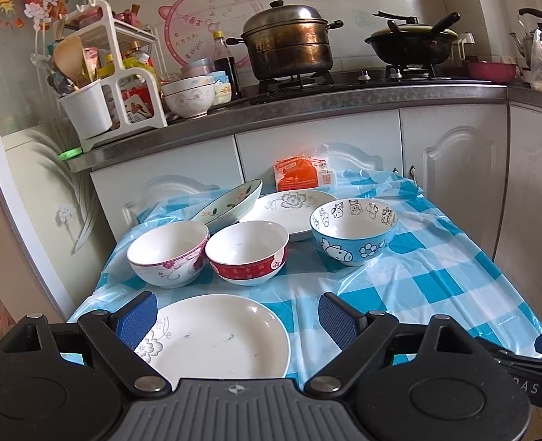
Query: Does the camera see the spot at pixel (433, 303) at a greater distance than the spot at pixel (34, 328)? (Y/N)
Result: Y.
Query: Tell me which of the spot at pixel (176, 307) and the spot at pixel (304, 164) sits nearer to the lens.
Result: The spot at pixel (176, 307).
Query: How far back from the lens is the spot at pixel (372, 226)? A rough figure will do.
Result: 15 in.
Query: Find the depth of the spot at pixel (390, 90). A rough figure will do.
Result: 22 in.
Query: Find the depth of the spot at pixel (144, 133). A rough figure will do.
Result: 24 in.
